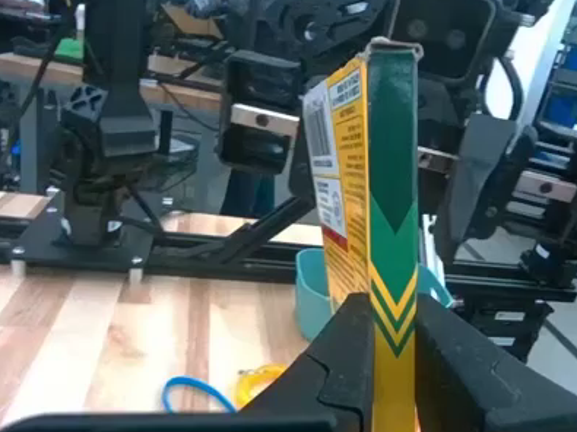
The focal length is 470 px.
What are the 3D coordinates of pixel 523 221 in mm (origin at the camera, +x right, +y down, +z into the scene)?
(123, 2, 233)

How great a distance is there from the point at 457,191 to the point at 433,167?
5.3cm

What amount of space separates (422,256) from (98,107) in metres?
0.37

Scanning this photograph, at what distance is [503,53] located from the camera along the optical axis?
0.740 ft

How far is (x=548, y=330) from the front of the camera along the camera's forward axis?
228.2 cm

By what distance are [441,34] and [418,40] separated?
0.01 m

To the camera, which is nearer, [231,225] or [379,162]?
[379,162]

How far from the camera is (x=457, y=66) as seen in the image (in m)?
0.22

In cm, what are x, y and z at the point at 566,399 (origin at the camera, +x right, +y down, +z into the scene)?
(3.6, 2.4, 5.6)

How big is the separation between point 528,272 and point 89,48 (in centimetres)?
60.6

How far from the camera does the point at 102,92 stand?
0.46 metres

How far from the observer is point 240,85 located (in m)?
0.23

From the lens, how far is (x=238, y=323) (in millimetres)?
475

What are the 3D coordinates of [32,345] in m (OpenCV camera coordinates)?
(-0.203, 0.104, 0.403)

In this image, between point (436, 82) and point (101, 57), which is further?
point (101, 57)

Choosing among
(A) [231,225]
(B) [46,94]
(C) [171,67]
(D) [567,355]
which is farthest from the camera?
(D) [567,355]

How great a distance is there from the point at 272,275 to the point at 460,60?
14.88 inches

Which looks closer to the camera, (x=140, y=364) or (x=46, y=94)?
(x=140, y=364)

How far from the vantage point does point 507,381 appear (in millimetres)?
61

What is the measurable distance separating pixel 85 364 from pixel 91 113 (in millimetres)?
218

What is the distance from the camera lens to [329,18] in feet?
0.98

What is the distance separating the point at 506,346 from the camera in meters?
0.64

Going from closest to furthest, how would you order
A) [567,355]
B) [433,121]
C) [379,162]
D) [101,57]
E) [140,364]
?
[379,162] < [433,121] < [140,364] < [101,57] < [567,355]
